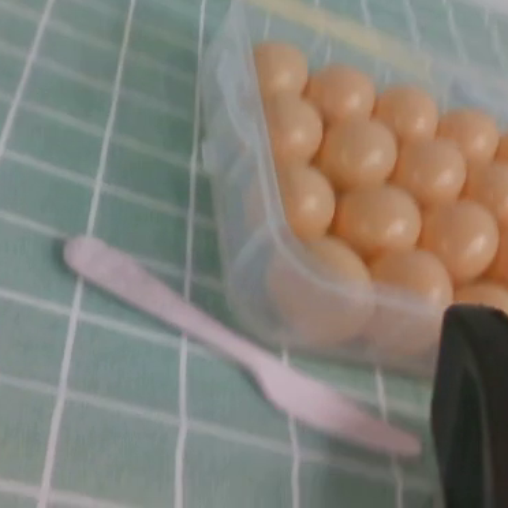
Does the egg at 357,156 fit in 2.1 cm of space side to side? No
